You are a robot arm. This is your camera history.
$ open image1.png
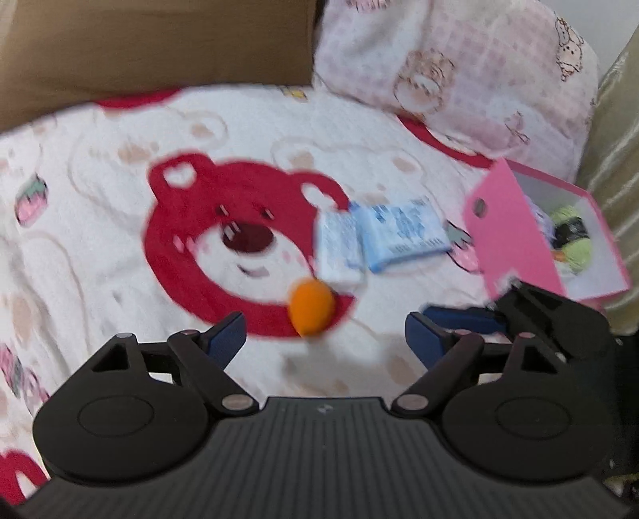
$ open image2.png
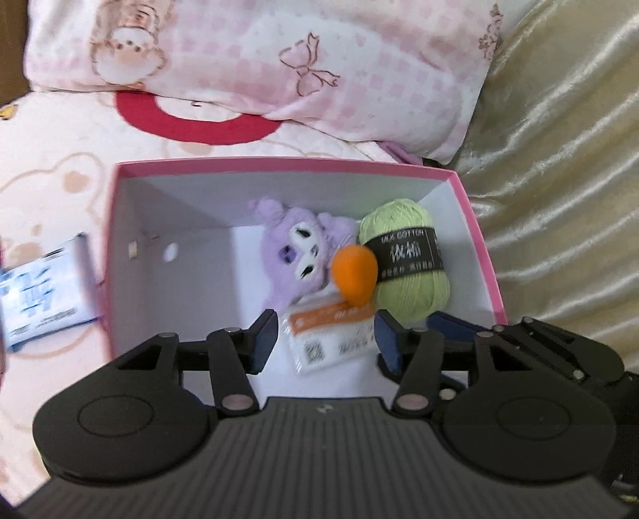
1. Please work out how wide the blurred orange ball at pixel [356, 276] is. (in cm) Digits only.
3.9
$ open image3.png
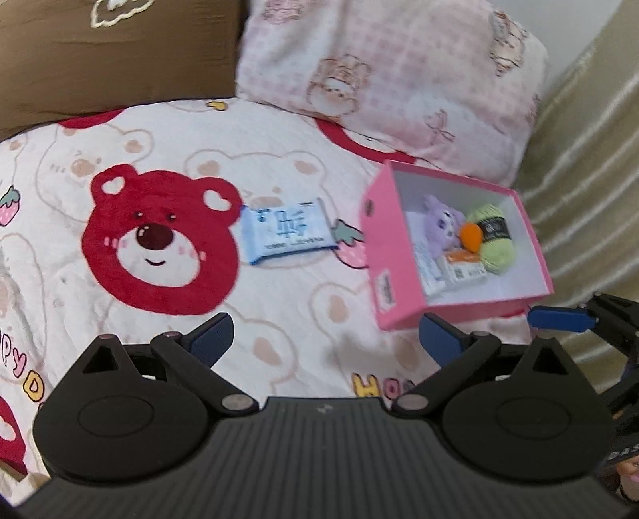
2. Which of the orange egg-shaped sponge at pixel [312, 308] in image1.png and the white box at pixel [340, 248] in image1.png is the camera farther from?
white box
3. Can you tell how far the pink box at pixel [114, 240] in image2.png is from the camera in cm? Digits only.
14.6
